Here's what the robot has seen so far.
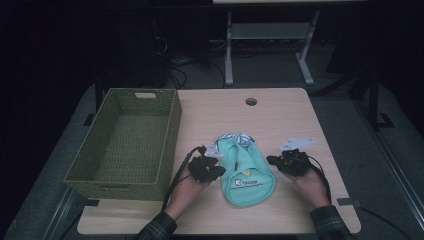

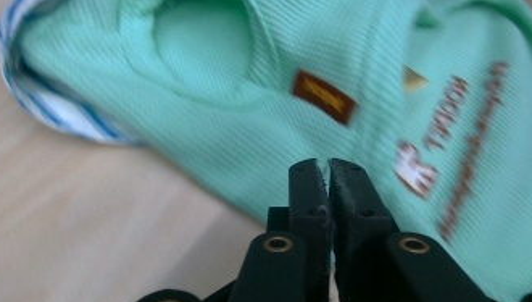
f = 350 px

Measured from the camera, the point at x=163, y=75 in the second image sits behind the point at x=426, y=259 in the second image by 9.3 centimetres.
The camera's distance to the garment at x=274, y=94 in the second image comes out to 13.9 centimetres.
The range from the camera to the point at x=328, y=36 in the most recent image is 13.6 centimetres.
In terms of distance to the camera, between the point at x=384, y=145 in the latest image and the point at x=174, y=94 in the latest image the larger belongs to the point at x=174, y=94 in the latest image.
